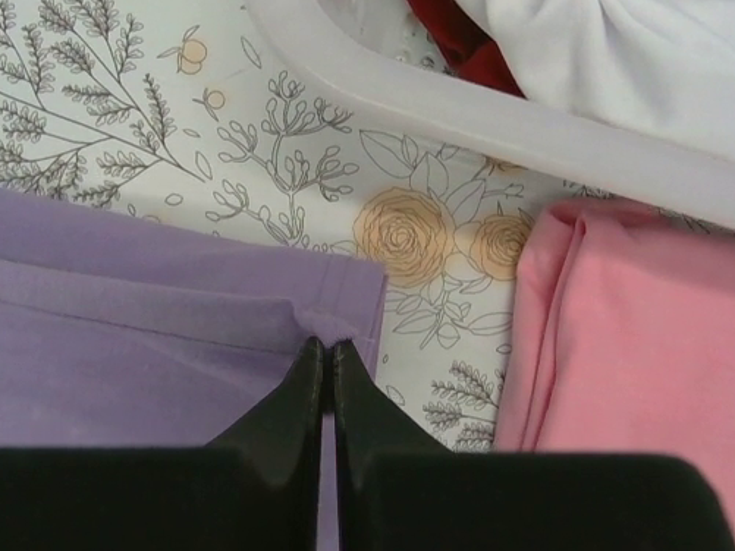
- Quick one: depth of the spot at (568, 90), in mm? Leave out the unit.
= 170
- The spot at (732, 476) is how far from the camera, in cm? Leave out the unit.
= 21.7
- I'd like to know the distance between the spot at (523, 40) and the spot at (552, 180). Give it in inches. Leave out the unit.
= 3.0
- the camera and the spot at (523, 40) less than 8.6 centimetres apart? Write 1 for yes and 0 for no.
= 0
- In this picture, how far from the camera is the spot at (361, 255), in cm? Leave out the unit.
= 22.4
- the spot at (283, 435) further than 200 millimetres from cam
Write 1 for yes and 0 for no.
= 0
